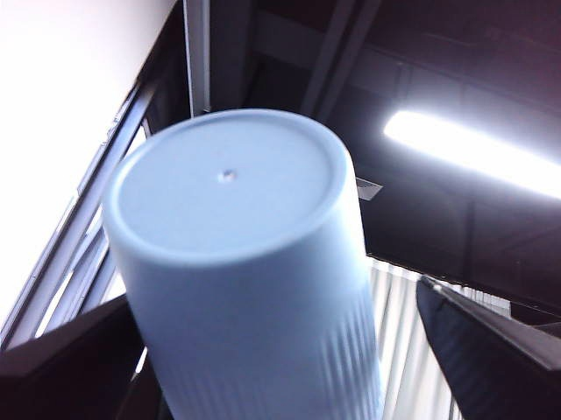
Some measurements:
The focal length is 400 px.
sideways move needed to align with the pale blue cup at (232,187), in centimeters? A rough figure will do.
Left 1 centimeter.

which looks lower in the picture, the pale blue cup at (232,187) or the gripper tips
In the picture, the gripper tips appear lower than the pale blue cup at (232,187).

